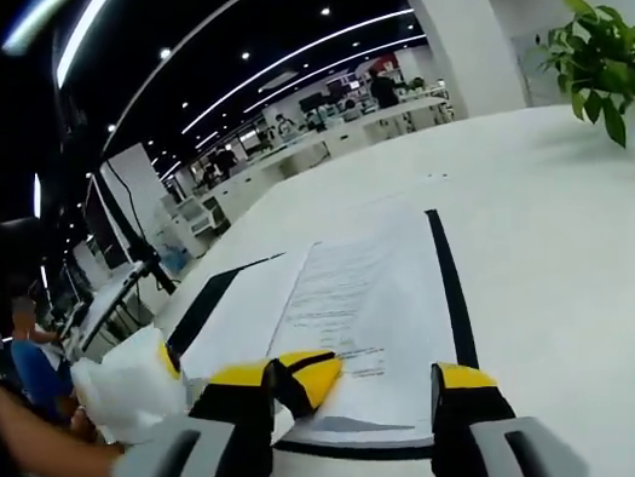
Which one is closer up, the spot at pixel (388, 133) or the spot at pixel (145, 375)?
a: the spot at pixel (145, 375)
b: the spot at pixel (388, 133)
a
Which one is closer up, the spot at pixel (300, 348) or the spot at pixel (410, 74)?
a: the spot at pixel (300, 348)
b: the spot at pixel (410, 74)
a
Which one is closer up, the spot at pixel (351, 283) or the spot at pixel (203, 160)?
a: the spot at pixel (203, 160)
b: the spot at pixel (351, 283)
b
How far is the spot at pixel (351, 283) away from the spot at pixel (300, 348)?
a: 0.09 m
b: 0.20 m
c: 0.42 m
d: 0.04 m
a
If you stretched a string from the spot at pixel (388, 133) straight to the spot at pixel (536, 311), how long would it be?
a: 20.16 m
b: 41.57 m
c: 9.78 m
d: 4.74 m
d
